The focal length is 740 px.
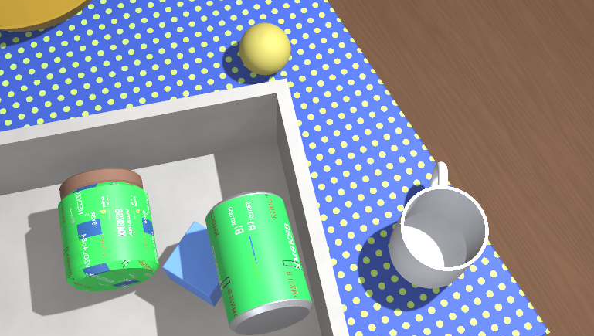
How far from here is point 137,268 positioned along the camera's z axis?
68.0 cm

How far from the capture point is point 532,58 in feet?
5.555

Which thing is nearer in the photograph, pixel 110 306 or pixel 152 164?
pixel 110 306

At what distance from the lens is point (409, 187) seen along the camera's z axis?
2.586ft

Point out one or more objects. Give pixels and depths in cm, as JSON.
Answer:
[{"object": "mug", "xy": [438, 234], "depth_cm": 76.6}, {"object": "cube", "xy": [195, 265], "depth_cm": 69.6}, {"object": "ball", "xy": [265, 49], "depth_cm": 78.4}, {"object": "can", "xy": [257, 263], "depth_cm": 61.9}]

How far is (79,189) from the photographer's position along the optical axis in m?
0.692

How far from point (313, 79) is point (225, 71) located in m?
0.100

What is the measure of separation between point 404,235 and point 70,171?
0.342 meters

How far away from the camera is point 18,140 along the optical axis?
66.9 cm

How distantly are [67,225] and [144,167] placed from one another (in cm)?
12.4

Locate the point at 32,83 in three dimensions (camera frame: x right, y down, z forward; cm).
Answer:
(-29.4, -9.4, 82.3)

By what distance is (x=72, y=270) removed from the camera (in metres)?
0.673

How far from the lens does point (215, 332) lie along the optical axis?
0.727 meters

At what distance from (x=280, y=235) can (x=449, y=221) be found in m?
0.218

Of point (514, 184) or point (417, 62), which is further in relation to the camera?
point (417, 62)

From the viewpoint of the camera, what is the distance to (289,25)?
85.6 centimetres

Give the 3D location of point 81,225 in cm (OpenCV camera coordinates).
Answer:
(-19.7, 5.3, 67.7)

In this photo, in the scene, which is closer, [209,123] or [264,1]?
[209,123]
